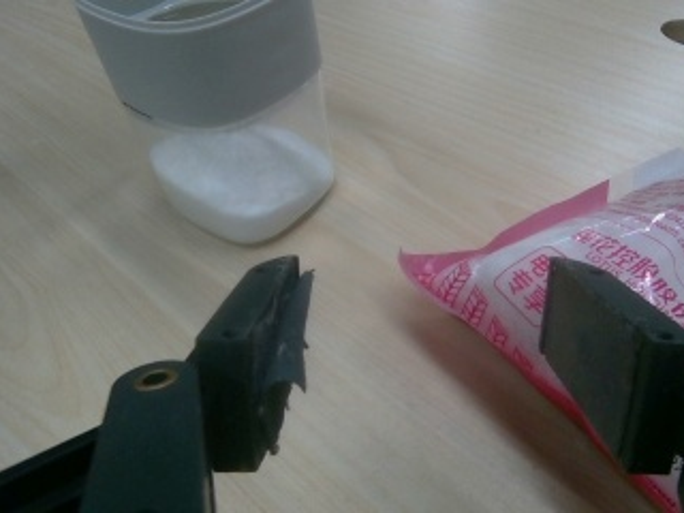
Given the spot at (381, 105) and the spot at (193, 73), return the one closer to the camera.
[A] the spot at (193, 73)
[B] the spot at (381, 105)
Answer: A
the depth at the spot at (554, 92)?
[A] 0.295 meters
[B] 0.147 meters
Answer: A
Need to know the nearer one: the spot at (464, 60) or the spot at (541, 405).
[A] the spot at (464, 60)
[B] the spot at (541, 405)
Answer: B
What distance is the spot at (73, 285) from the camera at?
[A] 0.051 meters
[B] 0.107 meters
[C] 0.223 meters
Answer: C
